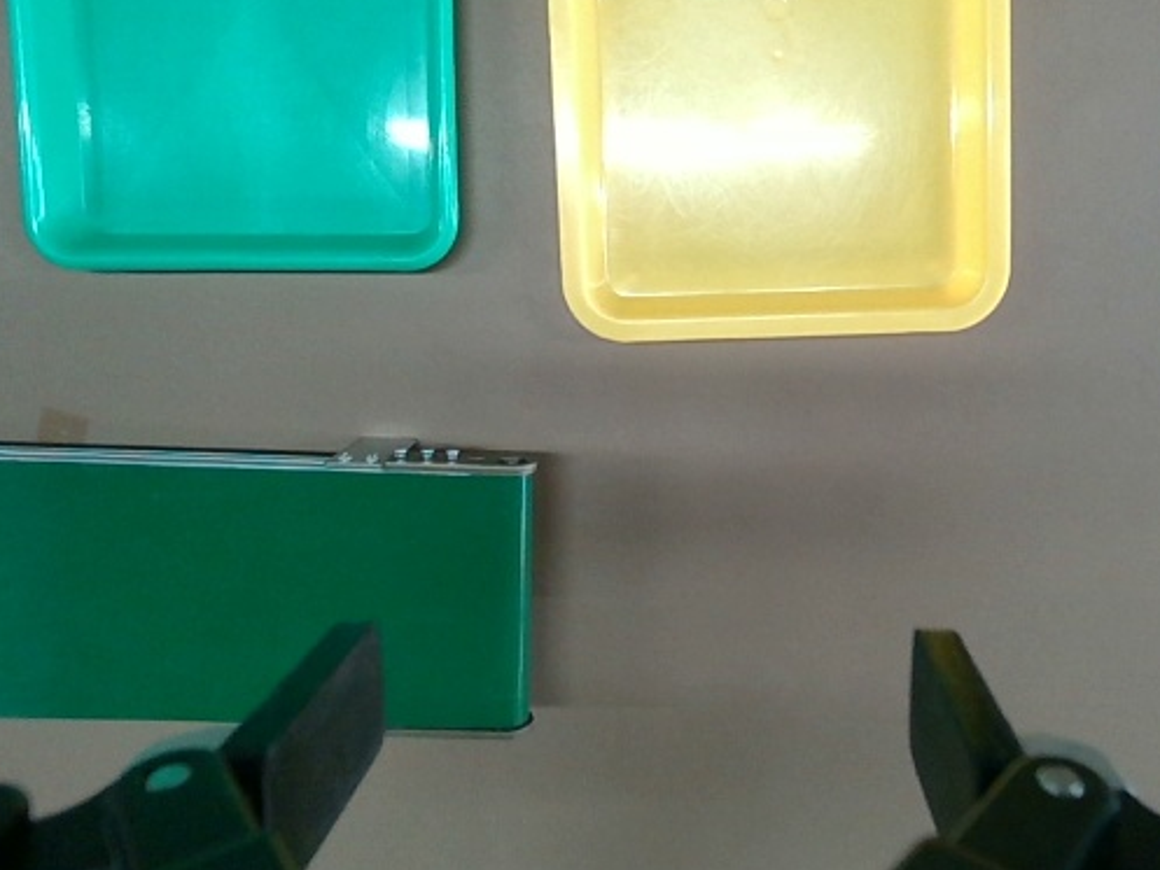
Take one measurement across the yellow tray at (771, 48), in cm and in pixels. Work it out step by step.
True size ≈ 26.2 cm
Edge pixels: (555, 50), (1008, 47)
Size in pixels = √((1008 − 555)² + (50 − 47)²) = 453 px
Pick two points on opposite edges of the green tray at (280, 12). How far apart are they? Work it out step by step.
True size ≈ 25.0 cm
Edge pixels: (13, 19), (451, 9)
Size in pixels = √((451 − 13)² + (19 − 9)²) = 438 px
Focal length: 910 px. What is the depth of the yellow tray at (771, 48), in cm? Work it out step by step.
Depth = focal length × true size / size in pixels = 910 × 26.2 / 453 = 52.6 cm
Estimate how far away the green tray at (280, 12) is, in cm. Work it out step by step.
Depth = focal length × true size / size in pixels = 910 × 25.0 / 438 = 51.9 cm
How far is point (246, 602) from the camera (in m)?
0.50
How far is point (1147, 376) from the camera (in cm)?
56.8
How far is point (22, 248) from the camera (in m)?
0.55
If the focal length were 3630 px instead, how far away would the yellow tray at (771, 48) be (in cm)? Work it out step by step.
Depth = focal length × true size / size in pixels = 3630 × 26.2 / 453 = 209.9 cm
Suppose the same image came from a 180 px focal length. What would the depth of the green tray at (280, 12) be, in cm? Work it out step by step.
Depth = focal length × true size / size in pixels = 180 × 25.0 / 438 = 10.3 cm
